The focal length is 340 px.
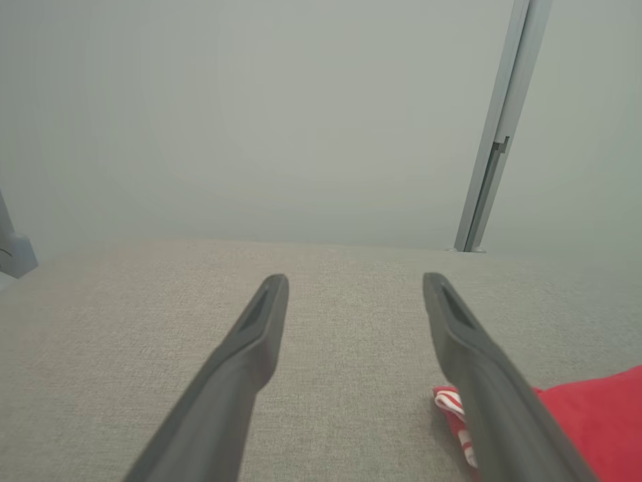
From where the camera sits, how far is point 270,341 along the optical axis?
0.281 feet

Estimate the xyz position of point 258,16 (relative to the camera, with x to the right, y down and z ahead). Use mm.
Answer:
(-106, -376, 579)

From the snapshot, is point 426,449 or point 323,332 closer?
point 426,449

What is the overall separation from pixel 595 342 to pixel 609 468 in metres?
0.170

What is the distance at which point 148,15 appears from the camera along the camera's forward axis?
0.575 m

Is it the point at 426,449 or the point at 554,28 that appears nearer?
the point at 426,449

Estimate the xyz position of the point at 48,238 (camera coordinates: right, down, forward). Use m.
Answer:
(-0.570, -0.004, 0.768)

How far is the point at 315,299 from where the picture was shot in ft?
1.154

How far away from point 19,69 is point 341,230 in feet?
2.093

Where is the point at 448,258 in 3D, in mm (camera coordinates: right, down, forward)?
(173, 25, 451)

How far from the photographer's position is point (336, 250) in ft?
1.514

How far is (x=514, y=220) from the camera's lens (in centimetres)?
76.6

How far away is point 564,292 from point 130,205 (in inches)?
30.37

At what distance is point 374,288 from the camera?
14.58 inches

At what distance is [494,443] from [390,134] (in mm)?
668

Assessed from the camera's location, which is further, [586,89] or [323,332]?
[586,89]

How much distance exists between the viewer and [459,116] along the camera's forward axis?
0.654 m

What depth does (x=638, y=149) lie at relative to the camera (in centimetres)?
66.7

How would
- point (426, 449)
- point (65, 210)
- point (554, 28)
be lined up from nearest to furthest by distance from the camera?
point (426, 449)
point (554, 28)
point (65, 210)

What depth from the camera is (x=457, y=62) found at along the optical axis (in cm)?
61.1

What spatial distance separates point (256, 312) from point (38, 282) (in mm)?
412

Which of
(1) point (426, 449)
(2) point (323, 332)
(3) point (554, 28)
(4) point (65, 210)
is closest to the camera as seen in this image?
(1) point (426, 449)

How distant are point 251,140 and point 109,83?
0.836 feet
